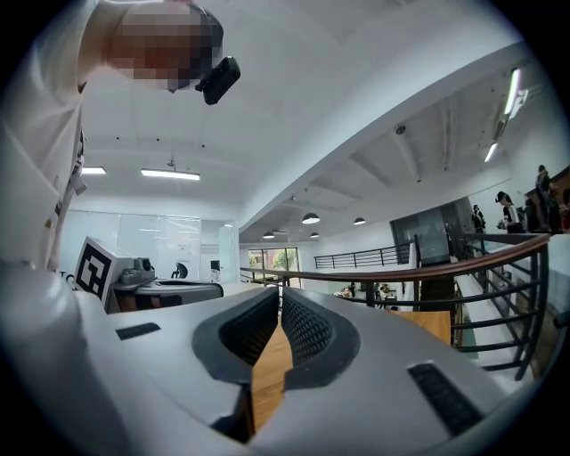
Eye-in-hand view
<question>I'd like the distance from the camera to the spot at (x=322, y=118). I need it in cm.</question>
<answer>The spot at (x=322, y=118) appears at a camera distance of 132.3 centimeters.</answer>
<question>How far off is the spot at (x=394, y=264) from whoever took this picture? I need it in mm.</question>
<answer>The distance between the lens and the spot at (x=394, y=264) is 5028 millimeters.</answer>
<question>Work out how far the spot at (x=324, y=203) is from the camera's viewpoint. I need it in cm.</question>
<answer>Looking through the camera, the spot at (x=324, y=203) is about 630.7 centimeters away.</answer>
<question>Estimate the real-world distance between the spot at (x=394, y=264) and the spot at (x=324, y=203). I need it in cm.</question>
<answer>The spot at (x=324, y=203) lies at a distance from the spot at (x=394, y=264) of about 449.8 centimeters.</answer>
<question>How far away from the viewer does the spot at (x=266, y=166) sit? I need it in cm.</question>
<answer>Along the camera's viewing axis, the spot at (x=266, y=166) is 257.9 centimeters out.</answer>
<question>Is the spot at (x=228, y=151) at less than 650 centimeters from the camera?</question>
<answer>yep</answer>
